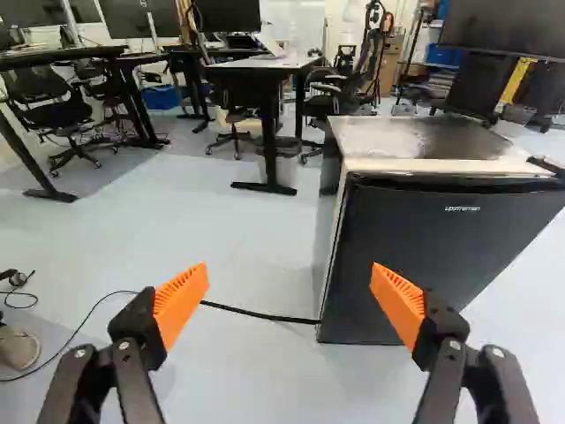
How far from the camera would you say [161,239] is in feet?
4.524

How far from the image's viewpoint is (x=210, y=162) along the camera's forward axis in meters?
2.246

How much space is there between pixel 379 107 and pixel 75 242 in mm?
4606

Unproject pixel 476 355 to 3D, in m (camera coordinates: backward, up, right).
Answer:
(-0.103, -0.068, 0.093)

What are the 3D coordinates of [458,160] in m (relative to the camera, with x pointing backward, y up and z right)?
(-0.439, 0.129, 0.352)

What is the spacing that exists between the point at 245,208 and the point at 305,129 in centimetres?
195.1

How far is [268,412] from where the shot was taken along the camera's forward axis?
727 millimetres

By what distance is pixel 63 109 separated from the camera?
5.816 feet

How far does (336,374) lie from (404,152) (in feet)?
2.697

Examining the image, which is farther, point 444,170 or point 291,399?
point 291,399

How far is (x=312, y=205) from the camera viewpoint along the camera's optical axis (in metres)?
1.627

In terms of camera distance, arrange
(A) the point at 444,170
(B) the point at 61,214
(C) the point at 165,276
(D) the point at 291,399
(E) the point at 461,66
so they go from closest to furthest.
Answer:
(A) the point at 444,170
(D) the point at 291,399
(C) the point at 165,276
(B) the point at 61,214
(E) the point at 461,66

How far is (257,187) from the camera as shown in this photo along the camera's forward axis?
176.1 centimetres

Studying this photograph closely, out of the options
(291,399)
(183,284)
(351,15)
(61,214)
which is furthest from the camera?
(351,15)

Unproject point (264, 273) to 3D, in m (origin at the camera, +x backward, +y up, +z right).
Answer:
(-1.162, -0.288, -0.149)

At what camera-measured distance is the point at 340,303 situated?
2.201ft

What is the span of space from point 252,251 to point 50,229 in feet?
5.015

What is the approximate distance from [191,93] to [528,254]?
14.002 feet

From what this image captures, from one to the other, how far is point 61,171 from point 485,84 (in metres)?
5.513

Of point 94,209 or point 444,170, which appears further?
point 94,209

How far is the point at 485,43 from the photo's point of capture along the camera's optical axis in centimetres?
269.0

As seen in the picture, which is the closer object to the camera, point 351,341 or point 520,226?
point 520,226

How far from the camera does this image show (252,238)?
1.368 m
